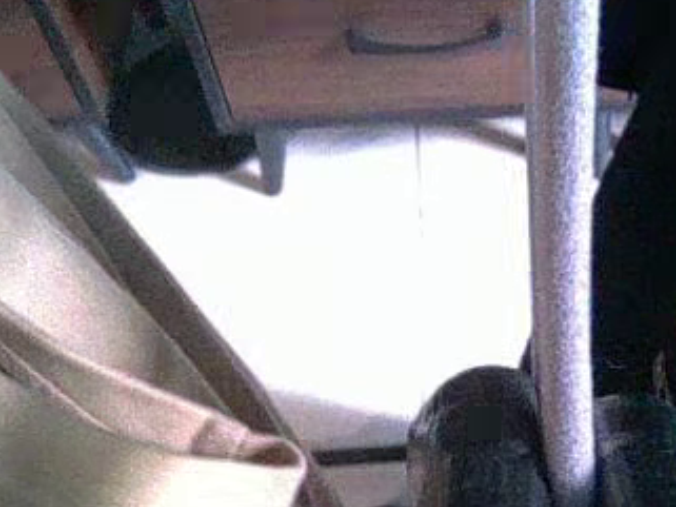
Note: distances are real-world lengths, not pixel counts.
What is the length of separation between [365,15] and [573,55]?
77.5 cm

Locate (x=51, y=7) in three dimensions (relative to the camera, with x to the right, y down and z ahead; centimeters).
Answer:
(-26.5, -23.0, 89.5)

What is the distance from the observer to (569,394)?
0.071 meters

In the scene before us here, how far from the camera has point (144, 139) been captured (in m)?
1.080

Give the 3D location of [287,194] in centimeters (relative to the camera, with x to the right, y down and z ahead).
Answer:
(-6.0, -7.2, 112.9)

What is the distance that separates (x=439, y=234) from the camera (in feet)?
3.479

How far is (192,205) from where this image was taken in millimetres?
1135

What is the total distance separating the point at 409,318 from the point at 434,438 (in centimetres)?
91.4

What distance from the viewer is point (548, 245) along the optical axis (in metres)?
0.069

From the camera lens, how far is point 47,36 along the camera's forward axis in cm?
91.3

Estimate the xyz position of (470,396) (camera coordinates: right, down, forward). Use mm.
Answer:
(13, 14, 83)

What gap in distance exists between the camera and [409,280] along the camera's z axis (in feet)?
3.351

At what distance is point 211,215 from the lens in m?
1.121

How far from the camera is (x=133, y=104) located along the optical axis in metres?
1.041
